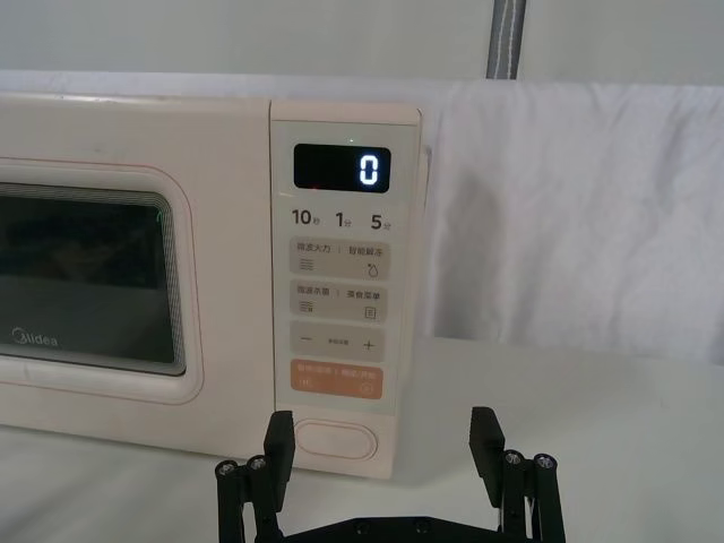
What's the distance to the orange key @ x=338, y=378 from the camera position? 27.5 centimetres
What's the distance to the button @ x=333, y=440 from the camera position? 29.1 centimetres
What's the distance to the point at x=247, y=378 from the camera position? 28.5 centimetres
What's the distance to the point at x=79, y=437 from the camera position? 33.6 centimetres
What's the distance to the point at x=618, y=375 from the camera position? 46.6 centimetres
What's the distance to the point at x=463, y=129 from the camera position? 54.0 centimetres
